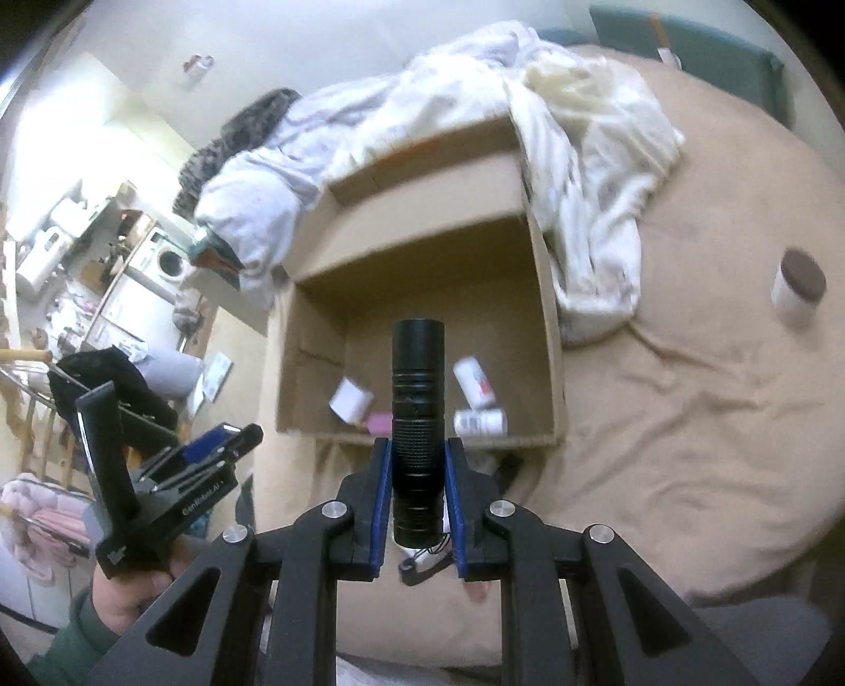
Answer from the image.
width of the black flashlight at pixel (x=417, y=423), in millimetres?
~18 mm.

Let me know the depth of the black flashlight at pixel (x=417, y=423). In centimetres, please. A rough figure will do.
~11 cm.

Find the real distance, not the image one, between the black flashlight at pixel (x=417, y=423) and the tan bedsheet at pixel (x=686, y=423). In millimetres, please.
~263 mm.

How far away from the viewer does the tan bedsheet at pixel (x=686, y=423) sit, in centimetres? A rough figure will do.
~21 cm.

